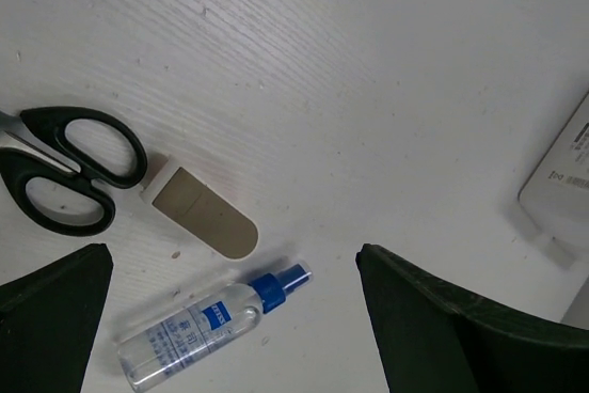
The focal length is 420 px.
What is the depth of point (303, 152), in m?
0.268
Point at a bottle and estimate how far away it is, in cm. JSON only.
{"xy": [177, 342], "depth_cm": 24.3}
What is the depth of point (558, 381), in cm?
5.6
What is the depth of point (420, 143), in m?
0.315
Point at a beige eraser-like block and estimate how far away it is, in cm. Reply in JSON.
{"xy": [175, 190], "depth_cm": 20.5}
